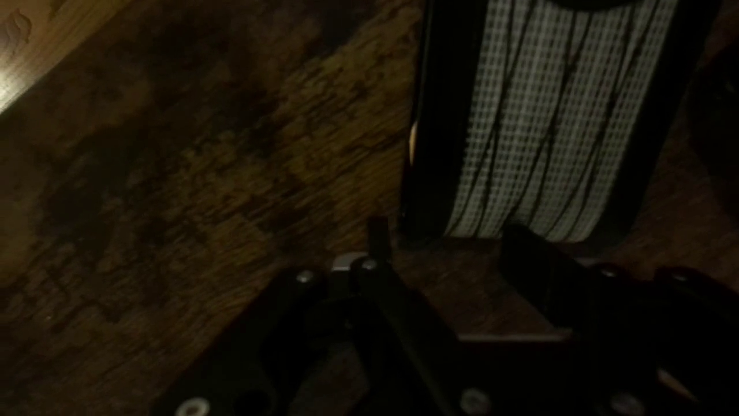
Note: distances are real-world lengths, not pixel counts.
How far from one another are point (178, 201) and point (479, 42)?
127mm

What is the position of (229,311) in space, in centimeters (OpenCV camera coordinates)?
(-6.3, 4.6, 18.8)

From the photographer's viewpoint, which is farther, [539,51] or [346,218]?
[346,218]

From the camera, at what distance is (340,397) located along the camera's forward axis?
0.209m

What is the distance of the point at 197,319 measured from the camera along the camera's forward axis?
0.618 feet

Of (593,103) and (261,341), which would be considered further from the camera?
(593,103)

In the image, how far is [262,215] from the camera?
6.80 inches

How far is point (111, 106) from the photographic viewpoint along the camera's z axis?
153 mm

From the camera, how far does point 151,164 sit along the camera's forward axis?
0.162 meters

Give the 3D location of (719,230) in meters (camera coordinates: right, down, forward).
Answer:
(0.154, 0.009, 0.188)

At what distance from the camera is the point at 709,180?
0.179 metres

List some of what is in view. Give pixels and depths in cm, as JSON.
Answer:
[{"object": "wallet", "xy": [542, 127], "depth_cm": 14.8}]

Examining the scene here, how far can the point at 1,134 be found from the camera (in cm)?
15.5

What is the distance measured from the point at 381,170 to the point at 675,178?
12.4cm

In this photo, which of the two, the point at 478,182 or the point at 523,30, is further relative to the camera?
the point at 478,182

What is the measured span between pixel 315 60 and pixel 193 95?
46 mm

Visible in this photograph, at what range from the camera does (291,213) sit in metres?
0.173

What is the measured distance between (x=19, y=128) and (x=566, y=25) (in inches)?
7.60
